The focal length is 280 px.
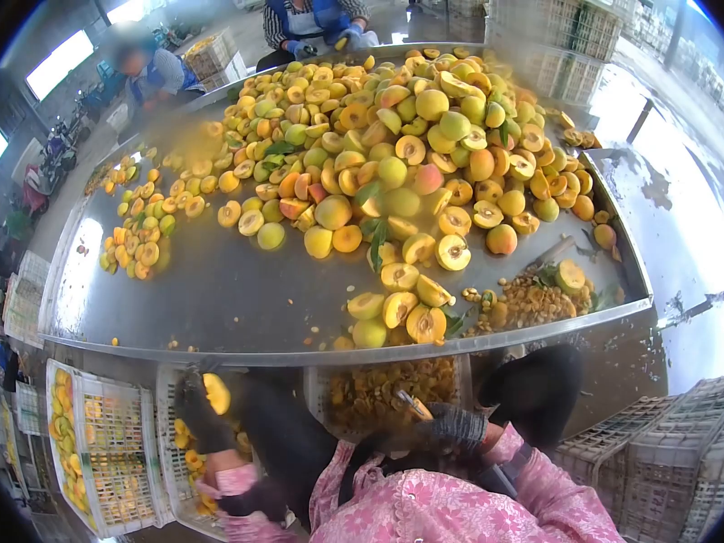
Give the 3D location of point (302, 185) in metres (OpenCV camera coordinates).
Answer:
(-0.119, -0.171, 0.532)

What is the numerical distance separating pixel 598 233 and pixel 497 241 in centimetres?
27.8

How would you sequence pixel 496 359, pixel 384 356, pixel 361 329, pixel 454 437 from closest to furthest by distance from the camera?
pixel 454 437
pixel 384 356
pixel 361 329
pixel 496 359

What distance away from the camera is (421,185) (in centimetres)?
46.0

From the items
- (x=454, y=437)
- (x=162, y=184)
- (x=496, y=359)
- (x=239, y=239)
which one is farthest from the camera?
(x=162, y=184)

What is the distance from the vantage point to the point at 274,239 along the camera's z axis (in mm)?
559

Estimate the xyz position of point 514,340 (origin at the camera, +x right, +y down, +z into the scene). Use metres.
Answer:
(0.227, 0.103, 0.363)

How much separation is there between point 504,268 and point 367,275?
0.255 m

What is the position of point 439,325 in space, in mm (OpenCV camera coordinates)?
(119, 83, 412)

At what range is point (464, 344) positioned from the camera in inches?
14.87

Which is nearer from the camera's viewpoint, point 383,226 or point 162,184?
point 383,226

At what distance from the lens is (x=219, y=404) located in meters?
0.312

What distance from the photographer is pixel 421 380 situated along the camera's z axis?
606mm

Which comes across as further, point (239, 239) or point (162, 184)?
point (162, 184)

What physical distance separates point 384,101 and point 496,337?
1.548 feet

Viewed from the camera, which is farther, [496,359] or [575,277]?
[496,359]

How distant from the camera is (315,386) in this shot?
59.9cm

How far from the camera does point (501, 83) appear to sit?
50.1 cm

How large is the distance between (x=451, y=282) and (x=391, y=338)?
0.144m

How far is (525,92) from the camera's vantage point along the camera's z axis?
0.589m

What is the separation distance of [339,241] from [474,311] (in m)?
0.270

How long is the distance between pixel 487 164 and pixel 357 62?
823 mm

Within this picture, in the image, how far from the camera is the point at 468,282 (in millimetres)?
469
